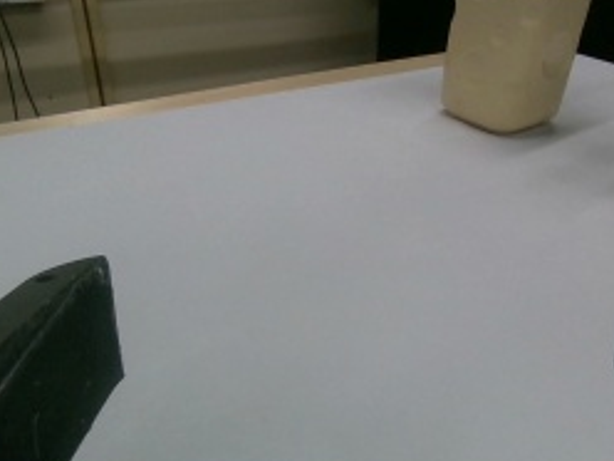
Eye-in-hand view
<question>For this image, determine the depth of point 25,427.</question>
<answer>Around 6.6 cm.</answer>
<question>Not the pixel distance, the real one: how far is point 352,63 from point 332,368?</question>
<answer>My estimate is 173.6 cm.</answer>
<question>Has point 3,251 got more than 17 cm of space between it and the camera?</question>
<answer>Yes.</answer>
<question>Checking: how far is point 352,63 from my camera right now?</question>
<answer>It's about 183.3 cm away.</answer>
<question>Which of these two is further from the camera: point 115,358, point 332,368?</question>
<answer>Point 332,368, it's more distant.</answer>
